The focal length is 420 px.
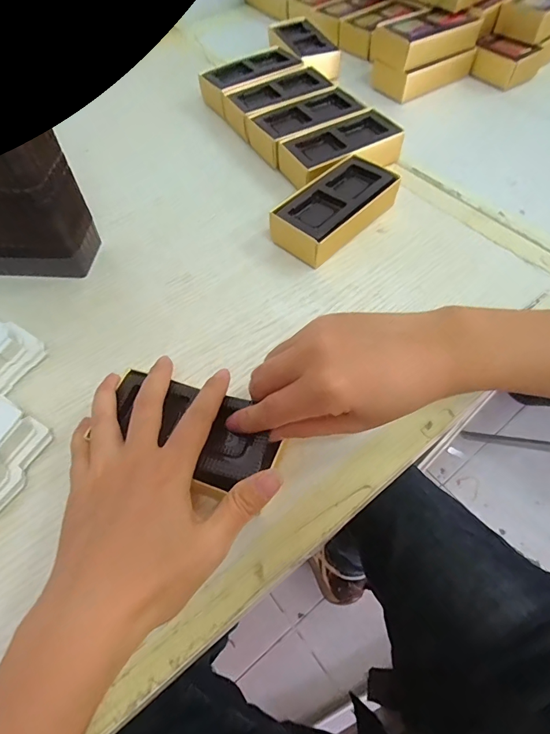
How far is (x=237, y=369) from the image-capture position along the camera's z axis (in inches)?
12.08

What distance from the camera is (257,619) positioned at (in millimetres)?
845

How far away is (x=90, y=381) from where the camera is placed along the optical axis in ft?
1.029

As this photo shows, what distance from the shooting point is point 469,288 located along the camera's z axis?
0.345m

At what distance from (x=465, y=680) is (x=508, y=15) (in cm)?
69.6

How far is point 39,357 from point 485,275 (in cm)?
36.6

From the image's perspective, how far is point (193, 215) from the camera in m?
0.415

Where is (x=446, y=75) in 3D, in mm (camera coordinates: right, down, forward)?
(215, -365, 523)

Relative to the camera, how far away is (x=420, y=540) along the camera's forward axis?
1.435 ft

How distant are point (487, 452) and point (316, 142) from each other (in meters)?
0.848

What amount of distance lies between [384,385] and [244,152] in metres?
0.362

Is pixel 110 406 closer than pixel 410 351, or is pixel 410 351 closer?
pixel 410 351

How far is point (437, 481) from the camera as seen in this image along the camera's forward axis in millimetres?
988

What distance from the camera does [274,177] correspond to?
0.433 meters

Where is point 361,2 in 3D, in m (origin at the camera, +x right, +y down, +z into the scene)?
(0.134, -0.564, 0.645)

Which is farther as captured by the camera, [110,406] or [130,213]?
[130,213]

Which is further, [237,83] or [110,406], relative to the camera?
[237,83]

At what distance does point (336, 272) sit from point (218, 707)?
0.357 meters

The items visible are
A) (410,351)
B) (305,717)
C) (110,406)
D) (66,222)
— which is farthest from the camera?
(305,717)

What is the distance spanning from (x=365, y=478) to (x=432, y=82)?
0.532 meters

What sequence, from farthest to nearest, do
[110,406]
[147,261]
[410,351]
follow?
[147,261] → [110,406] → [410,351]

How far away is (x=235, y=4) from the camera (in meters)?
0.677

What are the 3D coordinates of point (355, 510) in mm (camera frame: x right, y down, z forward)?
(49, 88, 256)
